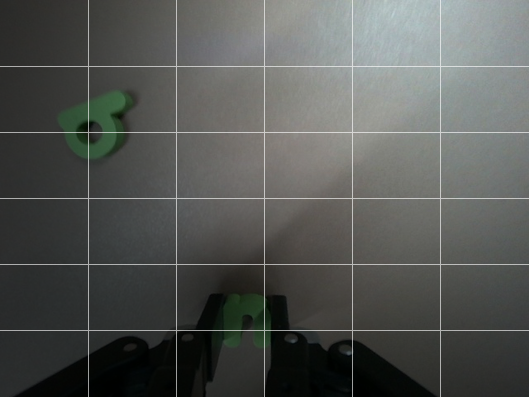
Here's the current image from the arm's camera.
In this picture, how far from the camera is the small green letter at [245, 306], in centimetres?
15.2
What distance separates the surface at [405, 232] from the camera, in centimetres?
15.5
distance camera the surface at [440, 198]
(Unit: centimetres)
15.3
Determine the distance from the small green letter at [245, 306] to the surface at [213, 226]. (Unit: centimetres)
4.1
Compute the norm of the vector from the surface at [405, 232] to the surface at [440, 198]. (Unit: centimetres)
2.3
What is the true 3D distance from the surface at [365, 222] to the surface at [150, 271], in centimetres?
10.9
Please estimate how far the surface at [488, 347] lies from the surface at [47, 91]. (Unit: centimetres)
25.0
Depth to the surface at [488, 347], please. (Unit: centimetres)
16.4
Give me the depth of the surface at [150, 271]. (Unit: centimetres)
15.9
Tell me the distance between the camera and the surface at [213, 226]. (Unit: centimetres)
15.5
